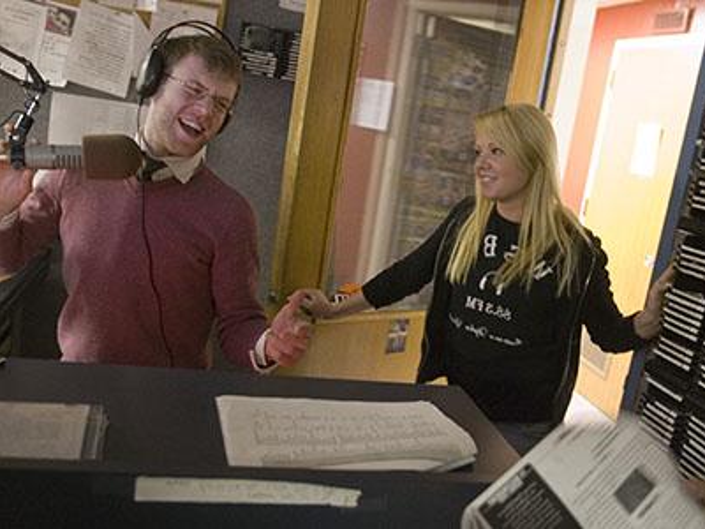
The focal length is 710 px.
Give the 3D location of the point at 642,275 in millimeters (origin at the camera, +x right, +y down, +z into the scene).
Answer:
(1479, 58, 3536)

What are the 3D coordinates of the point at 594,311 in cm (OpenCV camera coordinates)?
(55, 11, 156)

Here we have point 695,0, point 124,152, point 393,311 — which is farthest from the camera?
point 695,0

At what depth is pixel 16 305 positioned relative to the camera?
1748mm

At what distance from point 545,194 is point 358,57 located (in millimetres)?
669

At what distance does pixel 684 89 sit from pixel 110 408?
3384 mm

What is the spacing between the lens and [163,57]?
1.30 metres

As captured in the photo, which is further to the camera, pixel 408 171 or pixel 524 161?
pixel 408 171

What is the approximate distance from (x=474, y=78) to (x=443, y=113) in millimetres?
165

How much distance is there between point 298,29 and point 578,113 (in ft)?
8.91

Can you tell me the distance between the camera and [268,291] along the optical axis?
217cm

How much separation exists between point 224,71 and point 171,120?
0.13 m

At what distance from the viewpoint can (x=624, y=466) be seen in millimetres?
429

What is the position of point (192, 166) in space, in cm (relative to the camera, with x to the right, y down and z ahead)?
(-30, -19, 136)

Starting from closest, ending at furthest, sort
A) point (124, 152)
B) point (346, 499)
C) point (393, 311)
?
1. point (346, 499)
2. point (124, 152)
3. point (393, 311)

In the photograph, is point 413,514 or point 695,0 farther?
point 695,0

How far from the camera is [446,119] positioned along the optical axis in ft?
7.63

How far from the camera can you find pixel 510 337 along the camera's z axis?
1532 millimetres

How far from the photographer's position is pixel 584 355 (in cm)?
408

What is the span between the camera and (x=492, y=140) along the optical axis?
1.63 meters

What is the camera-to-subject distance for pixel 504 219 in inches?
64.6

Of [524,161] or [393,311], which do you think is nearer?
[524,161]

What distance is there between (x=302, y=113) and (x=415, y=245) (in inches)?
29.5
